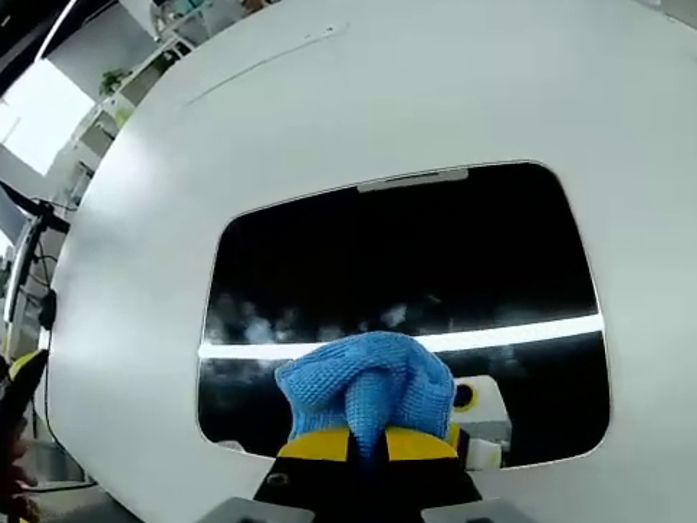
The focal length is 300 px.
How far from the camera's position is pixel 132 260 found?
0.893ft

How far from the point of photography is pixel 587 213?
0.133m

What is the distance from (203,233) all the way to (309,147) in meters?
0.114

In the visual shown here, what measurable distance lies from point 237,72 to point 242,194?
1.033 feet

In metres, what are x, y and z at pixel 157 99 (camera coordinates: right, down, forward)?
(-0.495, -0.440, 0.592)

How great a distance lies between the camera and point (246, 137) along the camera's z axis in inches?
10.97

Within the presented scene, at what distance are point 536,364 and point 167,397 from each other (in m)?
0.240

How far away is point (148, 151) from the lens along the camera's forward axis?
0.401 m

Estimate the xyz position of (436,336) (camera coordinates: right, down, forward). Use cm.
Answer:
(4.1, 3.5, 13.4)

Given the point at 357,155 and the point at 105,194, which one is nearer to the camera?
the point at 357,155

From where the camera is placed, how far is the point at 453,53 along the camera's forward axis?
0.236 m

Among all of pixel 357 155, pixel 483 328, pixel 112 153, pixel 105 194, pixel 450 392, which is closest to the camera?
pixel 450 392

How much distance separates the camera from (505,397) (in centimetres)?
11.0

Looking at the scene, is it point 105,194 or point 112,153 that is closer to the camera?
point 105,194

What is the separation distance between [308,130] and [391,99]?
7.5 centimetres

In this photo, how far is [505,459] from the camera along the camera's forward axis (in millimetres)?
98

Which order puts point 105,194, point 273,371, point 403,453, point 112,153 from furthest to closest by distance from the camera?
point 112,153
point 105,194
point 273,371
point 403,453

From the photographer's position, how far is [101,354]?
0.780 ft

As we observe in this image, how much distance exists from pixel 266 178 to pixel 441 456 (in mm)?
224

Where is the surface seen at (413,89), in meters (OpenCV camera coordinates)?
(0.054, -0.148, 0.224)

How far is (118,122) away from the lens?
102.70 inches

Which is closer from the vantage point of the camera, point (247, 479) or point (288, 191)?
point (247, 479)

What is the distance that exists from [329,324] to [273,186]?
125 mm
